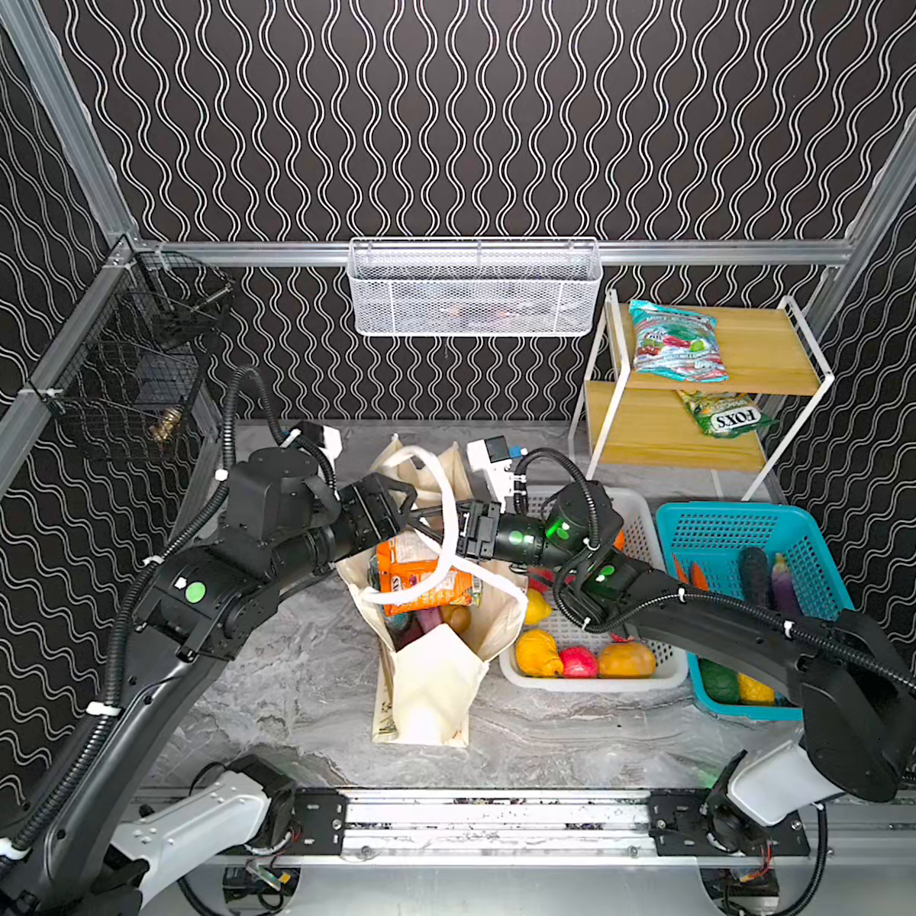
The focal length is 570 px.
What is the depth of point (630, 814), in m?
0.775
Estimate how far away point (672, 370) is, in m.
0.807
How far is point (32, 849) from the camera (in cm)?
37.0
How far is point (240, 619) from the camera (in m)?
0.435
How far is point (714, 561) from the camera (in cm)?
101.1
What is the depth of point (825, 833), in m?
0.713
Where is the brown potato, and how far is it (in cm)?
(459, 616), 85.7 cm
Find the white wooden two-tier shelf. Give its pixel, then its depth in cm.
(698, 425), 99.2 cm
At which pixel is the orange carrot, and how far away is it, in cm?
(697, 578), 98.0 cm
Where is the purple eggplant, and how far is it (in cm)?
(782, 576), 95.7 cm
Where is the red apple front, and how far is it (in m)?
(578, 662), 0.832 m
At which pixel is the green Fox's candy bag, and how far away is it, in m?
(724, 414), 0.978 m
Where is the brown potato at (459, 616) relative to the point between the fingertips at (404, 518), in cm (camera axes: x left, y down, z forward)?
-6.4, 15.9, 19.7
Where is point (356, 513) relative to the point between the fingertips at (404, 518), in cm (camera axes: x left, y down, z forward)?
3.9, -1.1, -10.0
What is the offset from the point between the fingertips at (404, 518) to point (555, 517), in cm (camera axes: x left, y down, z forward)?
-16.0, -0.6, -7.9
